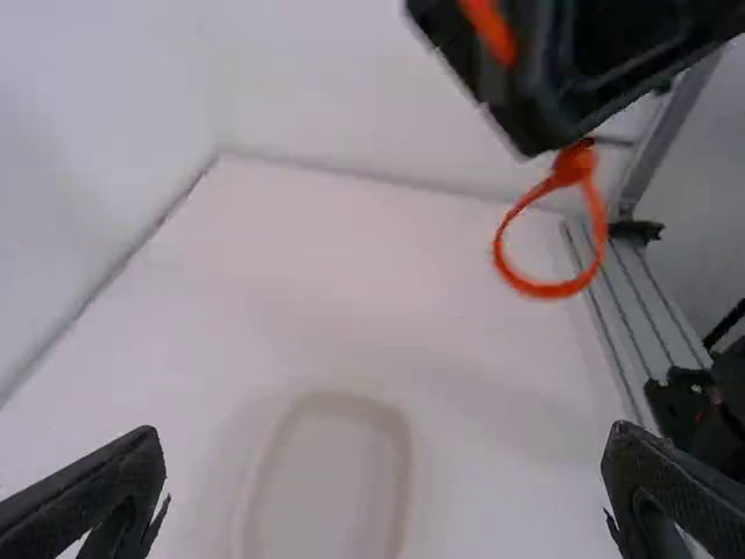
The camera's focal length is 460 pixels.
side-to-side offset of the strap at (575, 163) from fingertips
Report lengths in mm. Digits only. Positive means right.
42
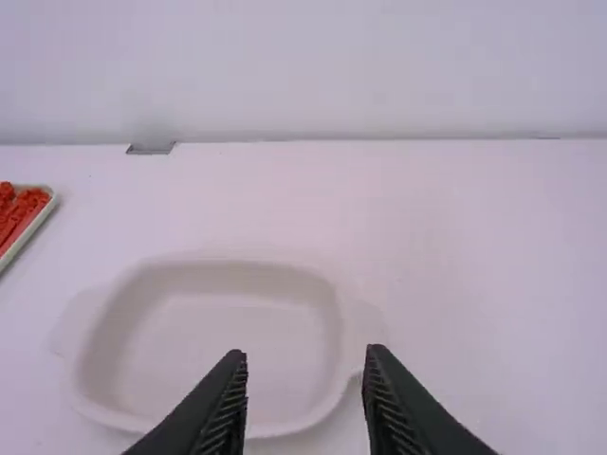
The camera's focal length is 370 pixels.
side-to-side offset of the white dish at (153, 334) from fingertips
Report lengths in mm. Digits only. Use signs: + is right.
-127
